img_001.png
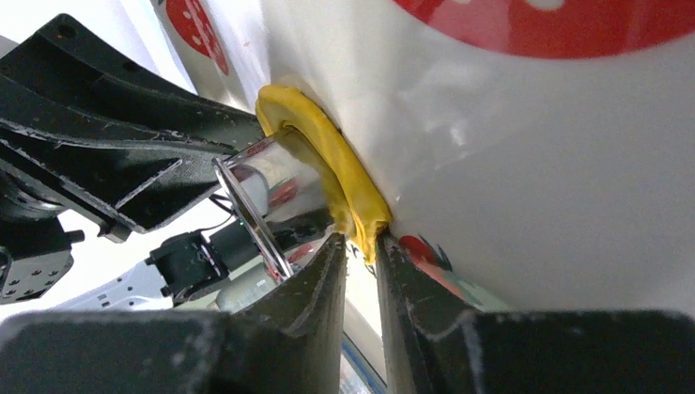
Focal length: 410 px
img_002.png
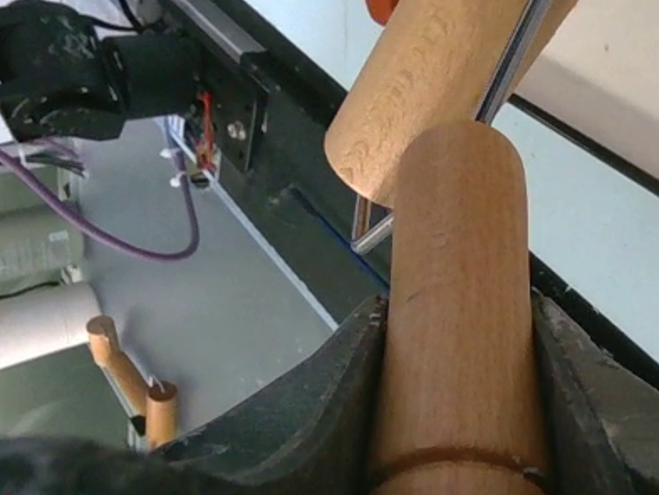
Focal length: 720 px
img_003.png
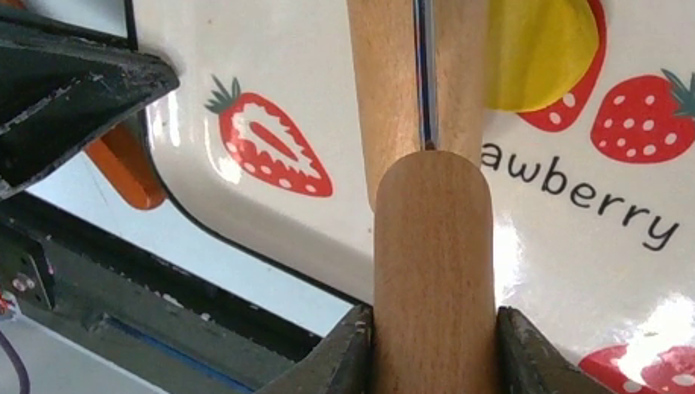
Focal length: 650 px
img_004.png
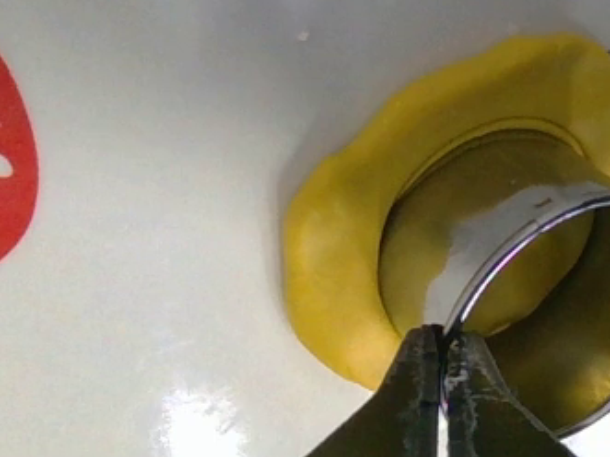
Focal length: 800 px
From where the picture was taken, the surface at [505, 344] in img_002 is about 11.2 cm away.
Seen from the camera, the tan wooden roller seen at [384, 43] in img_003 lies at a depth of 17.7 cm.
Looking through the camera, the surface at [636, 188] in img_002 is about 29.2 cm away.
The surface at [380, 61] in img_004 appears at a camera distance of 14.9 cm.
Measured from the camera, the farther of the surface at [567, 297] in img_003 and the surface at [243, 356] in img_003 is the surface at [243, 356] in img_003.
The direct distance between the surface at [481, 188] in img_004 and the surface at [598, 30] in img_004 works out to 4.3 cm.
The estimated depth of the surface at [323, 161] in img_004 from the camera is 15.5 cm.
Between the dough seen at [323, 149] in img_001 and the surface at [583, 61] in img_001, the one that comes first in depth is the surface at [583, 61] in img_001.
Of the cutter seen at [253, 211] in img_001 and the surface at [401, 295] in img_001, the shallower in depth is the surface at [401, 295] in img_001.
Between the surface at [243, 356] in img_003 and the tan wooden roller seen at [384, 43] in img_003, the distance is 30.4 cm.
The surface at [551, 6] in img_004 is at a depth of 15.3 cm.
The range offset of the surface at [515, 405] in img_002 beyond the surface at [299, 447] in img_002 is 2.8 cm.
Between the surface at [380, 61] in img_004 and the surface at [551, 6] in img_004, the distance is 3.7 cm.
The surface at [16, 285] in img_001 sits 29.5 cm from the camera.
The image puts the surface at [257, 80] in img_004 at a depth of 14.5 cm.
